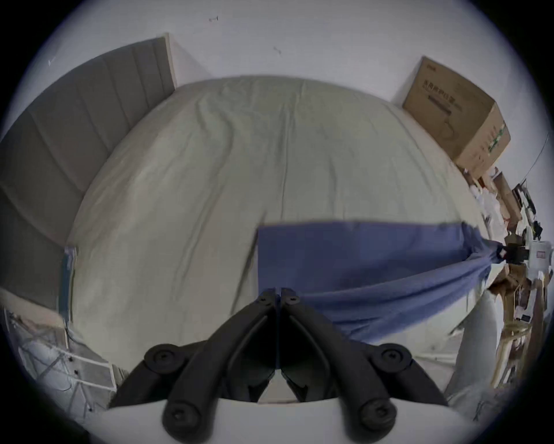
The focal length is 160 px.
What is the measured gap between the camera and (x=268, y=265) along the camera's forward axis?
0.199 metres

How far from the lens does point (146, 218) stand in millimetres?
216

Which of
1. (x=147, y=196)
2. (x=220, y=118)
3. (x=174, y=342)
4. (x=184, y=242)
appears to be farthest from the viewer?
(x=220, y=118)

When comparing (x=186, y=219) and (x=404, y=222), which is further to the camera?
(x=404, y=222)

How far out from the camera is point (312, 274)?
198 millimetres

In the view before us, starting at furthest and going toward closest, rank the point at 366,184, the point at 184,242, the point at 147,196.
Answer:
the point at 366,184 > the point at 147,196 > the point at 184,242

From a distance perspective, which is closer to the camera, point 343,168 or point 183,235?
point 183,235

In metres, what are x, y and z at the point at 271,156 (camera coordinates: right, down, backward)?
(-0.011, -0.126, -0.297)

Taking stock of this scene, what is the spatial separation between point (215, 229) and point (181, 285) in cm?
8.9

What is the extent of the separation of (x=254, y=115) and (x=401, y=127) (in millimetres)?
629

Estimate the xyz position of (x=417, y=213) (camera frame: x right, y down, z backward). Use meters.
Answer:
(0.297, -0.020, -0.266)

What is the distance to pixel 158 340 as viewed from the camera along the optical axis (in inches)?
5.30

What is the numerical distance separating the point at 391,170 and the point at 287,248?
1.071 ft

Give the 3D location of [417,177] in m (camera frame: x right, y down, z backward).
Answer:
(0.380, -0.122, -0.327)

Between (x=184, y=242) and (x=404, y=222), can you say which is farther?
(x=404, y=222)

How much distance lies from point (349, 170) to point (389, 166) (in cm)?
13.4

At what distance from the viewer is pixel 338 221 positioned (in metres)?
0.239

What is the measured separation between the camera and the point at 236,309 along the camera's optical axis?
0.556ft

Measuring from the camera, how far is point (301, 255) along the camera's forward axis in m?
0.209

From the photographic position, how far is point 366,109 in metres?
0.516

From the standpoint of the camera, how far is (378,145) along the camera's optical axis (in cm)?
37.0

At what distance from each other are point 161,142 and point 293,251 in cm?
40.5

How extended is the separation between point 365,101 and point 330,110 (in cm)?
36.7
